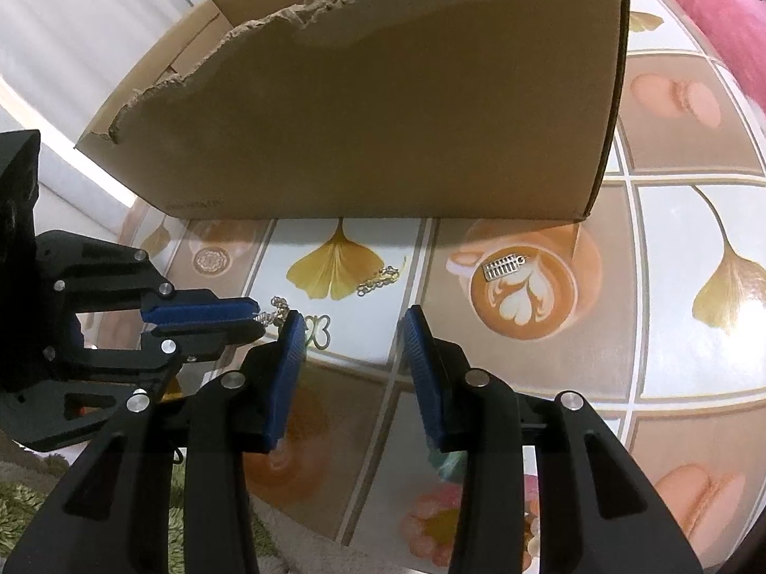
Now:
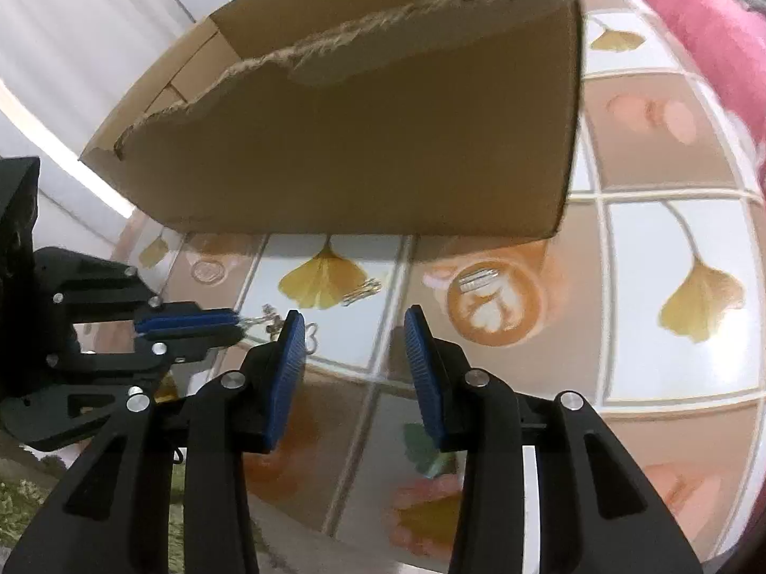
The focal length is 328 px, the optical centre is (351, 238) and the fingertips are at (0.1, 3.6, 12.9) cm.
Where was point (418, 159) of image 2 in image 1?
[445, 132]
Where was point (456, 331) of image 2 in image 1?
[483, 323]
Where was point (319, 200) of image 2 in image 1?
[331, 180]
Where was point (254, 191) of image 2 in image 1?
[259, 171]
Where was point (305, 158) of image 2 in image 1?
[316, 133]
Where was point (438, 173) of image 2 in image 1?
[466, 148]
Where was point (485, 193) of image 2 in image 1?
[517, 171]
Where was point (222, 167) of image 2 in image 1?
[224, 146]
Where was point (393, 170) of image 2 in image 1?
[416, 145]
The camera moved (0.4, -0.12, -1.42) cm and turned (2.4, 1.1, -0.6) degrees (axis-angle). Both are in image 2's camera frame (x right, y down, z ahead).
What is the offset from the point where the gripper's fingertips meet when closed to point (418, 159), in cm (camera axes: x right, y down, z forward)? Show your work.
Match in image 1: (445, 132)
Lens distortion: too large to triangulate
Depth by eye ≈ 11.3 cm
Right of the camera = (x − centre x) × depth / focal length = (418 − 351) × 11.3 / 328 = 2.3 cm
Down from the camera = (y − centre y) × depth / focal length = (159 − 238) × 11.3 / 328 = -2.7 cm
From the fingertips = (right, down, depth) − fingertips = (2.3, -2.7, 11.3) − (0.1, 3.6, 12.9) = (2.2, -6.3, -1.6) cm
Between the fingers? no
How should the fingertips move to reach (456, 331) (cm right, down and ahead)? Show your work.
Match in image 1: (483, 323)
Lens distortion: too large to triangulate
Depth by eye ≈ 13.2 cm
Right of the camera ≈ 4.5 cm
Down from the camera ≈ 4.0 cm
From the fingertips = (right, down, depth) − fingertips = (4.5, 4.0, 13.2) − (0.1, 3.6, 12.9) = (4.4, 0.4, 0.3) cm
Between the fingers? maybe
